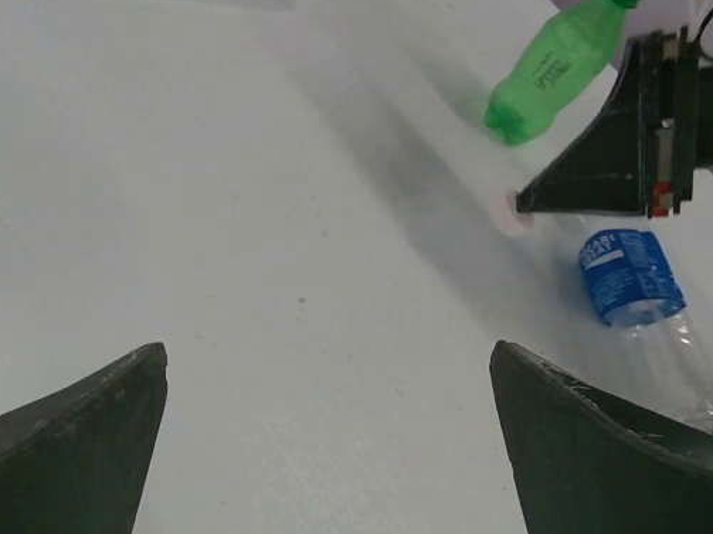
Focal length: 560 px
I'd like the distance from the camera to the spot at column 359, row 140. Reply in plain English. -> The spot at column 359, row 140 lies at roughly 45 cm from the camera.
What depth does the camera see the spot at column 610, row 299 at? Reply in plain English. -> The z-distance from the camera to the spot at column 610, row 299 is 42 cm.
Give an estimate of the distance between the spot at column 550, row 357 and the spot at column 688, row 186. Reply in plain English. -> Straight-line distance, the spot at column 550, row 357 to the spot at column 688, row 186: 16 cm.
What's the camera's distance to the spot at column 88, row 529? Reply in plain English. -> The spot at column 88, row 529 appears at a camera distance of 10 cm.
The spot at column 550, row 357 — depth? Reply in plain English. -> The spot at column 550, row 357 appears at a camera distance of 41 cm.
Compute the norm of the vector from the spot at column 34, row 482 to the spot at column 634, row 82. Reply in plain English. -> The actual distance between the spot at column 34, row 482 and the spot at column 634, row 82 is close to 34 cm.
